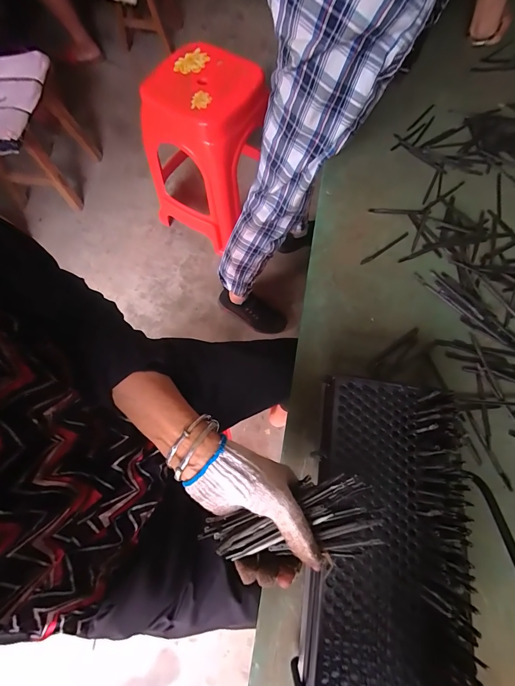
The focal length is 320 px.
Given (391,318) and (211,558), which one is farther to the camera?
(391,318)

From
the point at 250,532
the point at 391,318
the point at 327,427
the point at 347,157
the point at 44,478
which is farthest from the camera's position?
the point at 347,157

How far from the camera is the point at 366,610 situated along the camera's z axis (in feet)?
1.022

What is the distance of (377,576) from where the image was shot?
308mm

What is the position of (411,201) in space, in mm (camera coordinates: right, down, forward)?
(279, -257, 587)

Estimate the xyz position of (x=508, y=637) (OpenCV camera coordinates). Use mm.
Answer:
(288, 338, 372)

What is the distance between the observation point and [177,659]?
2.805 feet

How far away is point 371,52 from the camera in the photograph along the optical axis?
0.515 meters

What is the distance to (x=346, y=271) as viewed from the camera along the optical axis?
54.0cm

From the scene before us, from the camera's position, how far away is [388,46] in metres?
0.513

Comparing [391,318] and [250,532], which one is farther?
[391,318]

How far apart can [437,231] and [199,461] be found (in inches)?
21.29

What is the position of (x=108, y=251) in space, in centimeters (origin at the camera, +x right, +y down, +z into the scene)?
(-62.1, -38.0, 134.9)

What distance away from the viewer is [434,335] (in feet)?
1.621

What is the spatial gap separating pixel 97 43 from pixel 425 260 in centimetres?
217.8

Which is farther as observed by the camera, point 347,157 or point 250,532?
point 347,157

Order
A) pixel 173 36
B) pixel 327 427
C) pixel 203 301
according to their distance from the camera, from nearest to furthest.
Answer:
pixel 327 427 → pixel 203 301 → pixel 173 36

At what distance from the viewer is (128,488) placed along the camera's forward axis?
36.1 cm

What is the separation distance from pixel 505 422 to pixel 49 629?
1.952ft

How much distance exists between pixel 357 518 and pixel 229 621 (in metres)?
0.291

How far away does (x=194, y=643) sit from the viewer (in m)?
0.868

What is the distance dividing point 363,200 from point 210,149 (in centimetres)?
55.5

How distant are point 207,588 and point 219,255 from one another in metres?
1.068
